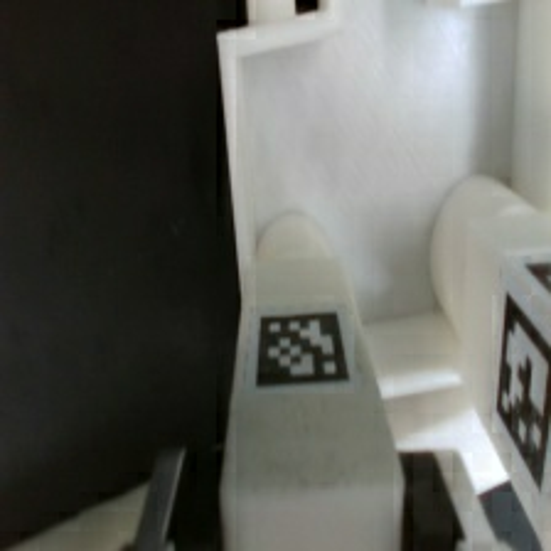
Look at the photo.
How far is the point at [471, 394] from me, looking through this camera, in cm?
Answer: 11.9 centimeters
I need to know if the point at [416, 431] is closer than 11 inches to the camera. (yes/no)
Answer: yes
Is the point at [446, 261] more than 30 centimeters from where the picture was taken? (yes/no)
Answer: no
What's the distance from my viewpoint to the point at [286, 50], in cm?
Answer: 13.4 centimeters
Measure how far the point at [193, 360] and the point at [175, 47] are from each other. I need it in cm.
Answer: 7.0 centimeters
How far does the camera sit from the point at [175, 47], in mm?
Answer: 138 millimeters
